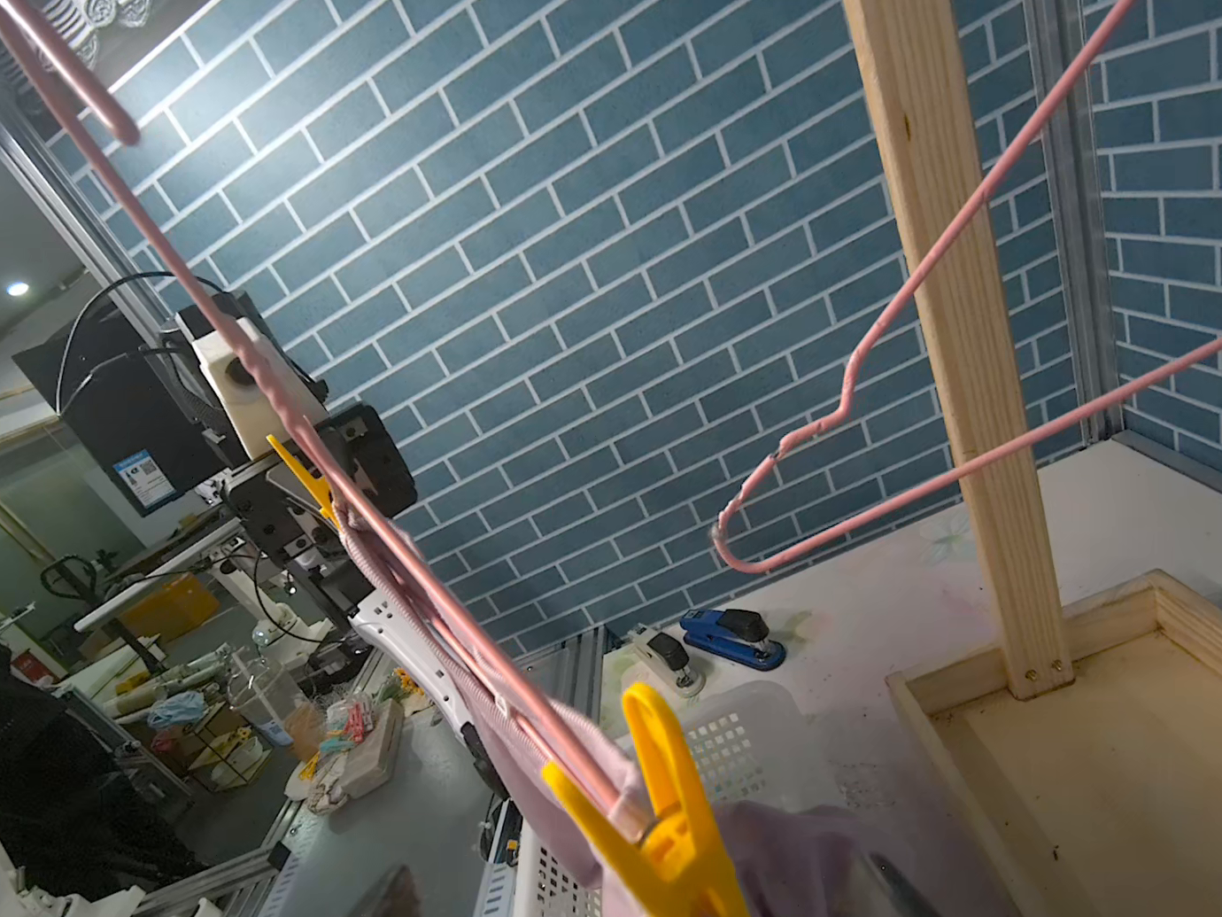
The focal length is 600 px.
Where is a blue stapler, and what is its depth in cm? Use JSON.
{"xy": [729, 633], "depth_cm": 73.0}
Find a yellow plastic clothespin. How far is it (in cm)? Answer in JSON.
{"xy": [676, 873], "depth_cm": 10.9}
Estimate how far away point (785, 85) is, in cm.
63.6
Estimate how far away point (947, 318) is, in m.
0.387
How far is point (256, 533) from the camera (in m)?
0.385
